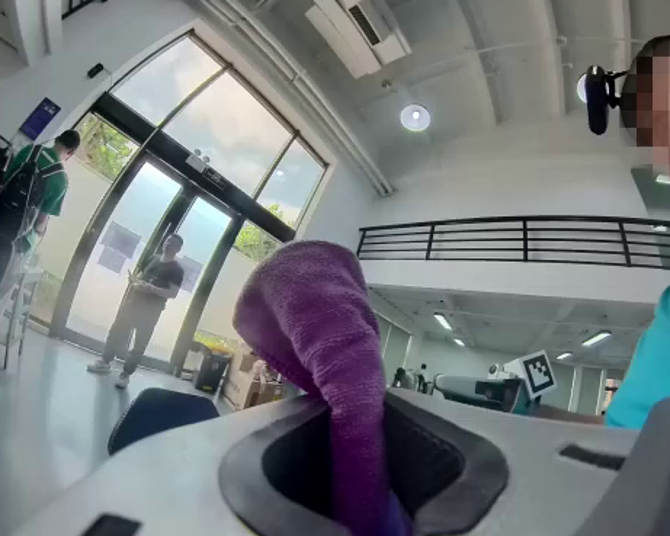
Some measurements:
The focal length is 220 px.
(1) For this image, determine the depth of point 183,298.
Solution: around 2504 millimetres
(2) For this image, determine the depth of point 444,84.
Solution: around 3109 millimetres
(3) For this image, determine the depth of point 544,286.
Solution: around 2029 millimetres
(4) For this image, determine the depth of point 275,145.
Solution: around 3432 millimetres
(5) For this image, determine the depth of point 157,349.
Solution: around 2240 millimetres
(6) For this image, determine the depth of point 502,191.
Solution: around 3013 millimetres
